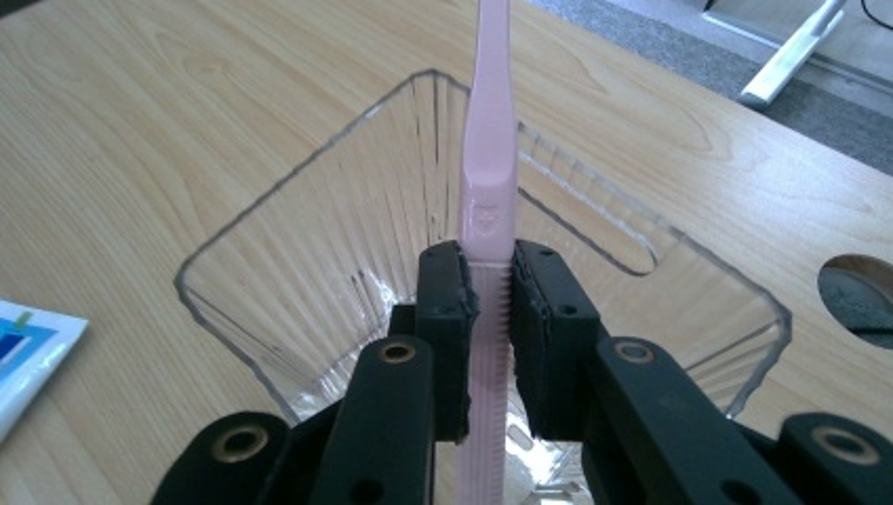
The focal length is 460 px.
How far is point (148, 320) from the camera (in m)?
0.22
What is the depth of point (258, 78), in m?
0.30
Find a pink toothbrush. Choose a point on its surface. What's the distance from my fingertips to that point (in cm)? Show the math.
Where the fingertips would meet: pixel (481, 278), depth: about 11.2 cm
Pink toothbrush: pixel (491, 125), depth: about 9.1 cm
Forward = object depth - fingertip depth = 9.1 - 11.2 = -2.1 cm
Right of the fingertips: about 0.0 cm
Down from the fingertips: about -3.2 cm
Total distance = sqrt(forward^2 + right^2 + down^2) = sqrt((-2.1)^2 + 0.0^2 + (-3.2)^2) = 3.8 cm
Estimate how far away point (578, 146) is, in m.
0.27
